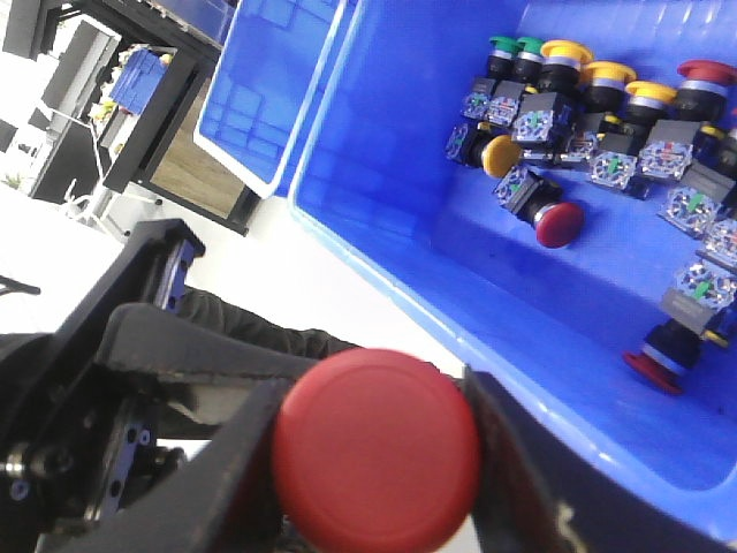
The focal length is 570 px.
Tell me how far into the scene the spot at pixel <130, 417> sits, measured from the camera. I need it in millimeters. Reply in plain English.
About 168 mm from the camera.
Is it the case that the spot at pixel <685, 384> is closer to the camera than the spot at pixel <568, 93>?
yes
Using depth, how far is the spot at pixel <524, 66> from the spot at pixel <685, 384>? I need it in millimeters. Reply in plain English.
Roughly 290 mm.
